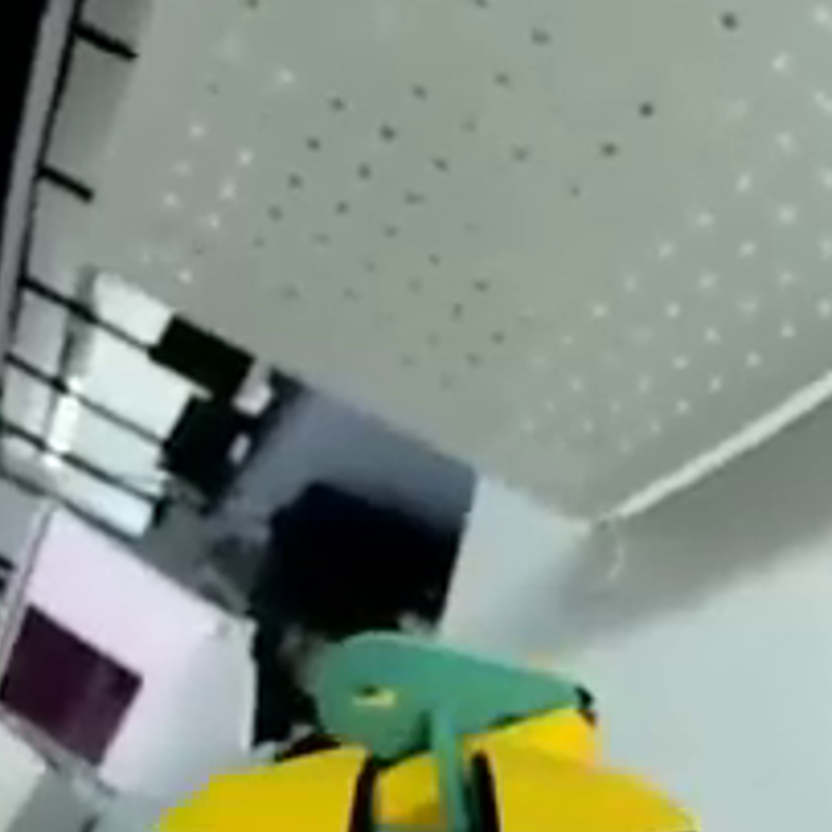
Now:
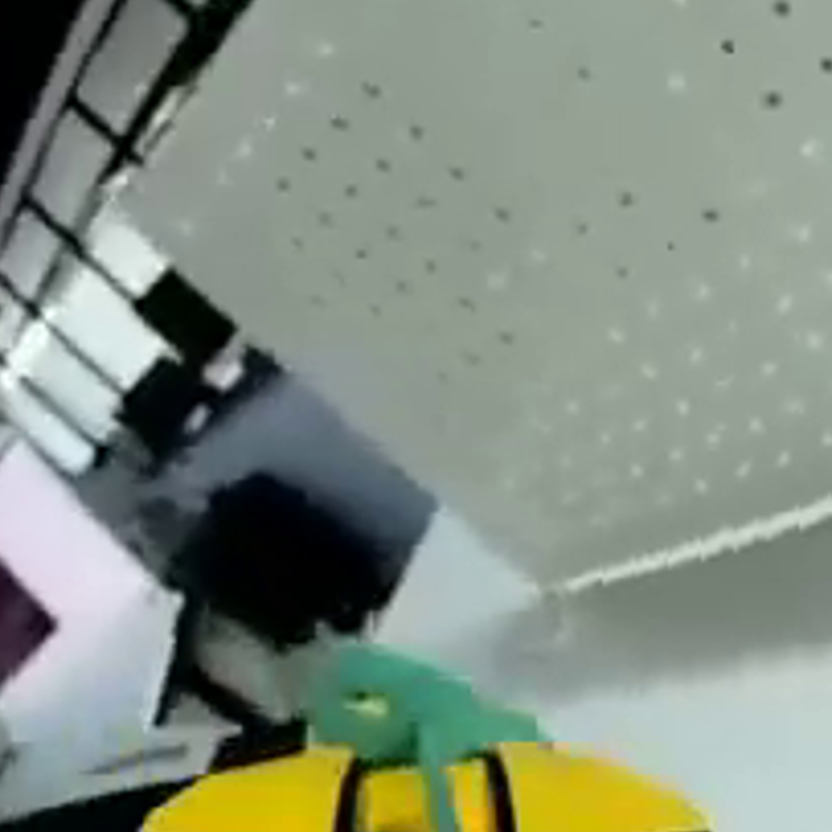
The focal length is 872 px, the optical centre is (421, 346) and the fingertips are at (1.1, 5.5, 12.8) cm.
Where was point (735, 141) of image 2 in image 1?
[645, 30]
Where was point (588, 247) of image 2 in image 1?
[533, 174]
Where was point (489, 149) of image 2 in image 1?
[412, 101]
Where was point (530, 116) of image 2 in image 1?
[441, 58]
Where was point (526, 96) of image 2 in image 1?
[431, 39]
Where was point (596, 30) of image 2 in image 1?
out of view
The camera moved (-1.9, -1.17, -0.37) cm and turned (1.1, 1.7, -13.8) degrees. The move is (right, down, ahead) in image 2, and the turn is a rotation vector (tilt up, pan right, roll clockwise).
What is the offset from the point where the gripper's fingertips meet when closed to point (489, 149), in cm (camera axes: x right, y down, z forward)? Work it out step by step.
Same point in image 1: (412, 101)
Lens distortion: small
Corrected for the turn = (412, 101) rotated by (-1.1, -1.7, 13.8) degrees = (443, 121)
Shift in x = 443 - 489 = -46 px
Pixels from centre = 443 - 421 = 22 px
Depth = (focal length × move right - pixels from centre × move ahead) / shift = (872 × (-1.9) - 22 × (-0.37)) / (-46) = (-1656.8 - (-8.14)) / (-46) = -1648.66 / (-46) = 35.8 cm
Right of the camera ≈ 2.9 cm
Down from the camera ≈ -8.3 cm
Offset = (right, down, depth) - fingertips = (2.9, -8.3, 35.8) - (1.1, 5.5, 12.8) = (1.8, -13.8, 23.0) cm
Would the fingertips close on that exact spot? no
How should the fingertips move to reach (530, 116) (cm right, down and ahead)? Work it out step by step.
Same point in image 1: (441, 58)
Lens distortion: small
Corrected for the turn = (441, 58) rotated by (-1.1, -1.7, 13.8) degrees = (481, 87)
Shift in x = 481 - 530 = -49 px
Pixels from centre = 481 - 421 = 60 px
Depth = (focal length × move right - pixels from centre × move ahead) / shift = (872 × (-1.9) - 60 × (-0.37)) / (-49) = (-1656.8 - (-22.2)) / (-49) = -1634.6 / (-49) = 33.4 cm
Right of the camera ≈ 4.3 cm
Down from the camera ≈ -9.1 cm
Offset = (right, down, depth) - fingertips = (4.3, -9.1, 33.4) - (1.1, 5.5, 12.8) = (3.2, -14.6, 20.6) cm
Would the fingertips close on that exact spot? no
